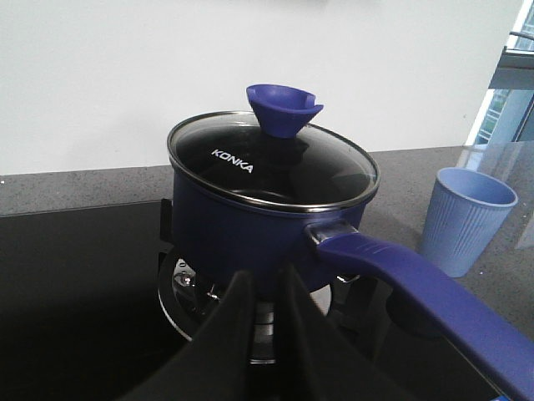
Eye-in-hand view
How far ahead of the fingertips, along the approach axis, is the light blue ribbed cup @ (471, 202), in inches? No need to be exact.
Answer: 11
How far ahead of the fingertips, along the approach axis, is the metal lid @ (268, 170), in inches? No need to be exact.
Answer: 7
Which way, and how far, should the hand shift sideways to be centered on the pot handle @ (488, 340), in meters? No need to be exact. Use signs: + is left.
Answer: -0.09
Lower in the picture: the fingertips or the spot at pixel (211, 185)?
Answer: the fingertips
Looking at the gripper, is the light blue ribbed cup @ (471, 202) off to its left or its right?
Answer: right
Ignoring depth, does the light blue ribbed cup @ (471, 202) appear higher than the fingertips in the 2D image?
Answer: yes
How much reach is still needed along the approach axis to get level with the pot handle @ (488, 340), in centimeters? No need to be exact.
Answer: 4
